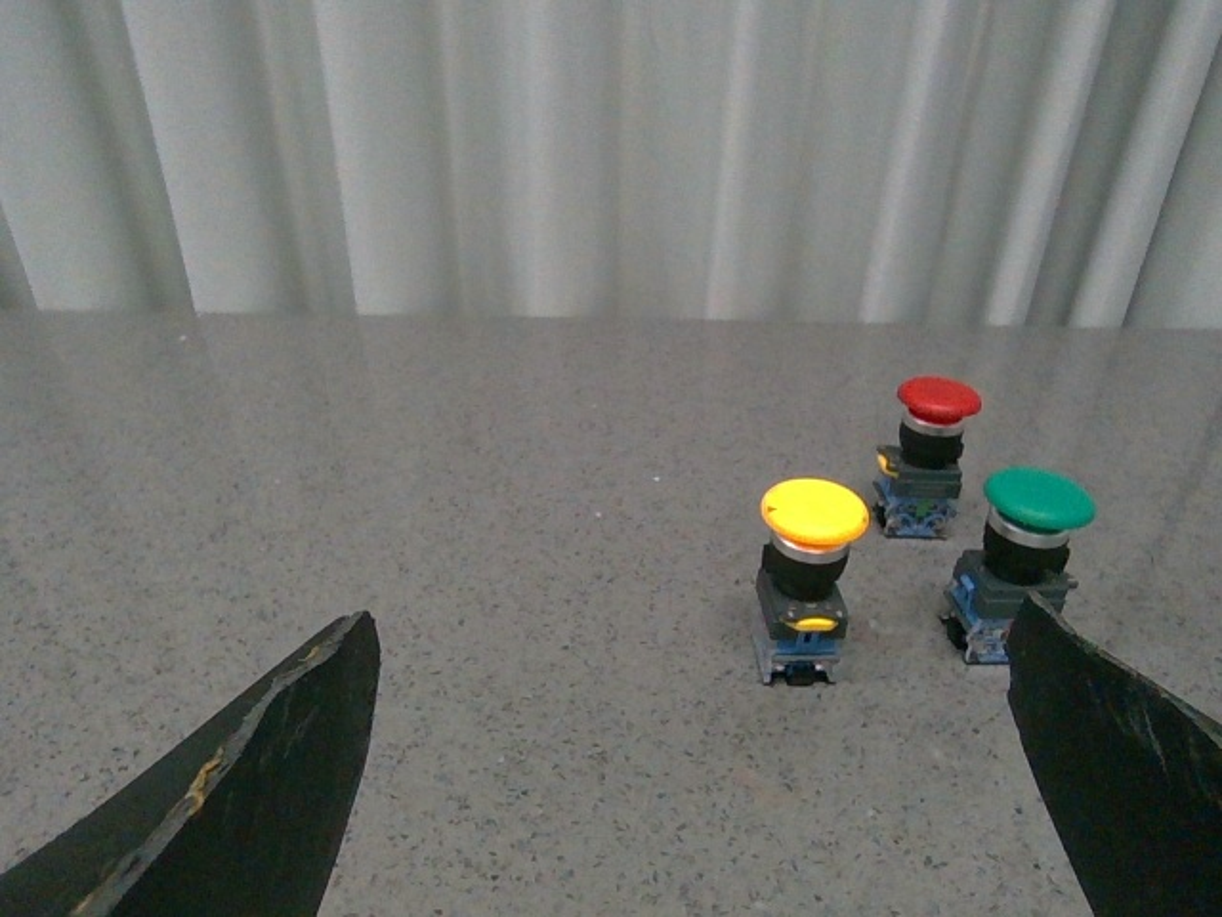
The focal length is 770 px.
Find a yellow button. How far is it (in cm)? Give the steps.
Pixel: (816, 514)
Edges: (762, 514), (867, 514)
Span in the image = 867 - 762 = 105 px
Real span ~ 3.8 cm
Distance = focal length * real span / span in the image = 770 * 3.8 / 105 = 27.9 cm
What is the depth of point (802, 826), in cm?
24.4
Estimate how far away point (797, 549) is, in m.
0.271
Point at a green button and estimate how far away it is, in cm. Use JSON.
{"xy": [1037, 497], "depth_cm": 28.6}
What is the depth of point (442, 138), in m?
0.640
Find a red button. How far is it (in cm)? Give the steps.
Pixel: (936, 400)
Edges: (902, 401), (980, 401)
Span in the image = 980 - 902 = 78 px
Real span ~ 3.6 cm
Distance = focal length * real span / span in the image = 770 * 3.6 / 78 = 35.5 cm
